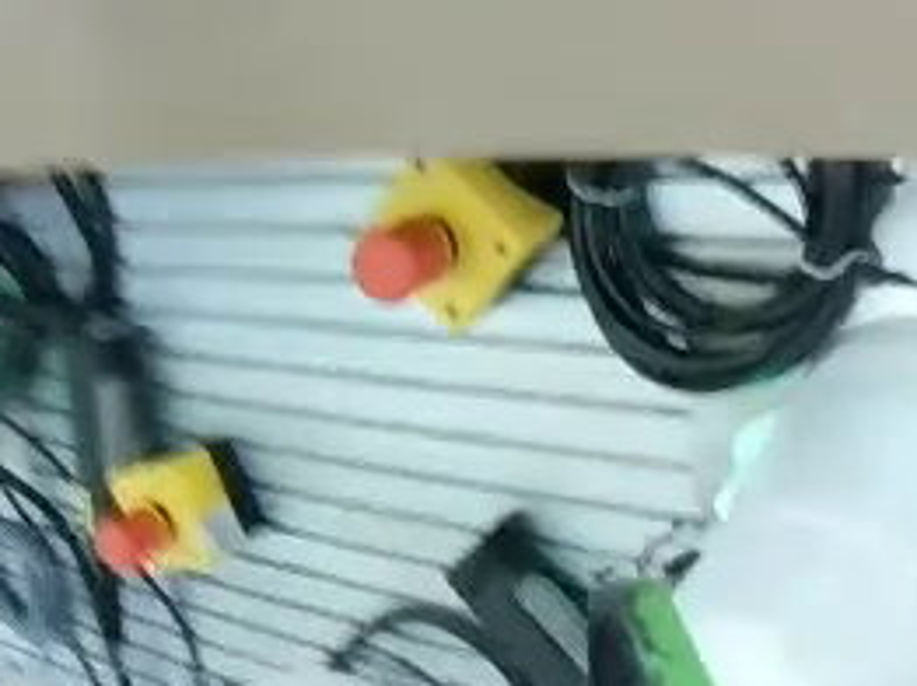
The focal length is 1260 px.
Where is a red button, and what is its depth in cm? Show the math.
Position in the image: (407, 253)
Edges: (355, 259), (453, 259)
Size in the image = 453 - 355 = 98 px
Actual size ≈ 4.6 cm
Distance = focal length * actual size / size in the image = 1260 * 4.6 / 98 = 59.1 cm
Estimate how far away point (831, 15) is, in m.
0.38
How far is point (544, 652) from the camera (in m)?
0.68
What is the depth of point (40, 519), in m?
1.00
